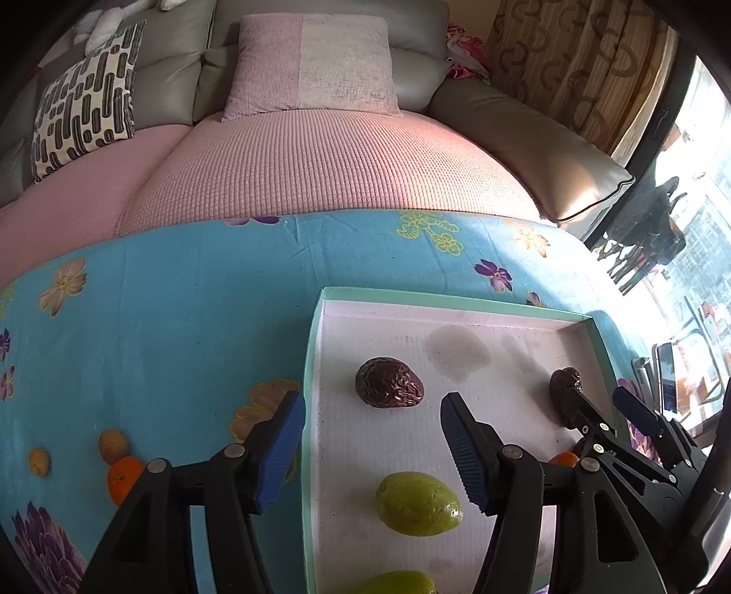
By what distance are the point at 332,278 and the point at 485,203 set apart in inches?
12.55

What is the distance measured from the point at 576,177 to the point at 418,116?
0.440m

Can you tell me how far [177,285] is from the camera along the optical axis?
20.2 cm

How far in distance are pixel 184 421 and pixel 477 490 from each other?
0.590ft

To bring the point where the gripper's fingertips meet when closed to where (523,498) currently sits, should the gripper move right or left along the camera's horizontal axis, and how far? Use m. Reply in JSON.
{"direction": "right", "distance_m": 0.040}

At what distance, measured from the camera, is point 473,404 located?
19.7 centimetres

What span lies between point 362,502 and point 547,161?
2.132 ft

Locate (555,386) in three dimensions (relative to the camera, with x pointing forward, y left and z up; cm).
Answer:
(20.0, -16.0, -5.6)

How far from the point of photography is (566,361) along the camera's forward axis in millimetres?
239

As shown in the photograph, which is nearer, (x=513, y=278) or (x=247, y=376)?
(x=247, y=376)

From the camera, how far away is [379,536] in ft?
0.447

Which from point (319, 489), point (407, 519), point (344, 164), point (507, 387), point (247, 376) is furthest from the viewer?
point (344, 164)

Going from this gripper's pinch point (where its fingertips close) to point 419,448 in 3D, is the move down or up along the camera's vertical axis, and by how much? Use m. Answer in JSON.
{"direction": "down", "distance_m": 0.050}

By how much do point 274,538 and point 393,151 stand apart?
1.620ft

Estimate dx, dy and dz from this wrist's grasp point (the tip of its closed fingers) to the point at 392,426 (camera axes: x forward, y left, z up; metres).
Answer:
(0.048, -0.015, -0.035)

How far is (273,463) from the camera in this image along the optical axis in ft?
0.252

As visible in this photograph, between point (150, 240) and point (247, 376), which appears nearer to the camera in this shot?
point (247, 376)

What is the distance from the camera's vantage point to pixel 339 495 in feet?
0.485

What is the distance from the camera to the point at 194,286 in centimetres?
20.6

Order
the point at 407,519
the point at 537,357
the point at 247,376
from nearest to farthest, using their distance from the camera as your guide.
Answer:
the point at 407,519 < the point at 247,376 < the point at 537,357

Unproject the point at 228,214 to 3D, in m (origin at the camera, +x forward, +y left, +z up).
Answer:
(0.288, 0.171, 0.130)

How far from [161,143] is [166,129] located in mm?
105

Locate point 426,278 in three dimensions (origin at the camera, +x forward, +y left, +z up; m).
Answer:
(0.258, -0.053, 0.041)

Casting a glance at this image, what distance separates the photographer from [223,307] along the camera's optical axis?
203 mm

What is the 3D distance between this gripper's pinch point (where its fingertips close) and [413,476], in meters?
0.056

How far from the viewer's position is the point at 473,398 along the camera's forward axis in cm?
20.0

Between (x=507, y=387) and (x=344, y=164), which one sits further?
(x=344, y=164)
